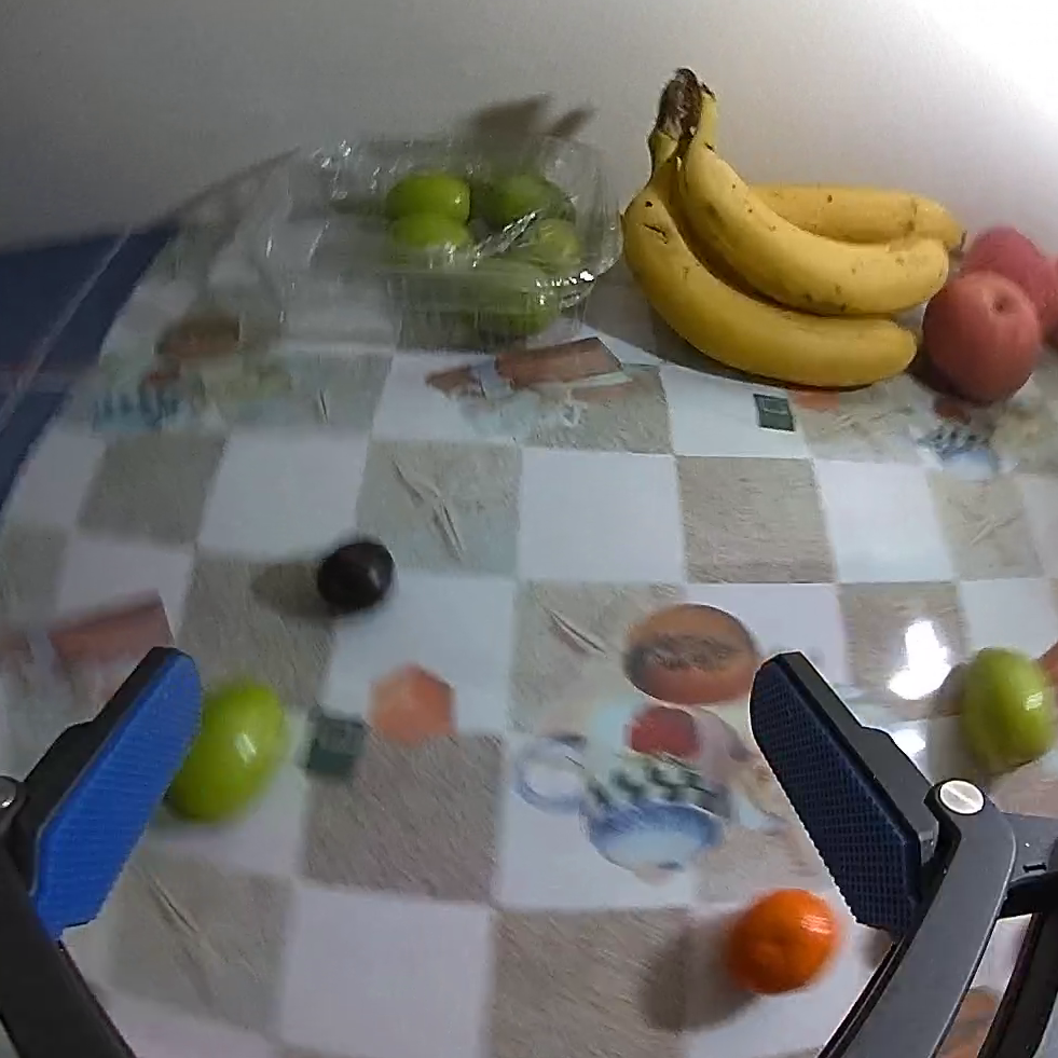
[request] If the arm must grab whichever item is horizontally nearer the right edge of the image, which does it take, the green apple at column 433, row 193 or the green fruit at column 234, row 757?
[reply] The green apple
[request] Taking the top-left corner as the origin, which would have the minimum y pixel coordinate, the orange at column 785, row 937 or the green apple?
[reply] The green apple
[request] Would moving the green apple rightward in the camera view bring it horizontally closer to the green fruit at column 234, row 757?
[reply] No
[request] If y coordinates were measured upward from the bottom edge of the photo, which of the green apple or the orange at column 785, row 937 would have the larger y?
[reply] The green apple
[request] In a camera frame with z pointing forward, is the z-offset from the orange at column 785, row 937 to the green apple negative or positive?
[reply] Positive
